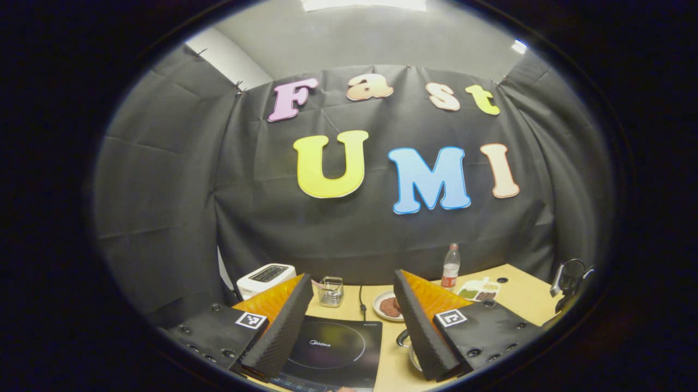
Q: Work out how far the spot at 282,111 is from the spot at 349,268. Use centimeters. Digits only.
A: 101.3
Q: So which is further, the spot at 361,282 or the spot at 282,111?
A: spot at 282,111
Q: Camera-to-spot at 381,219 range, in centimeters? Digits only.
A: 71.4
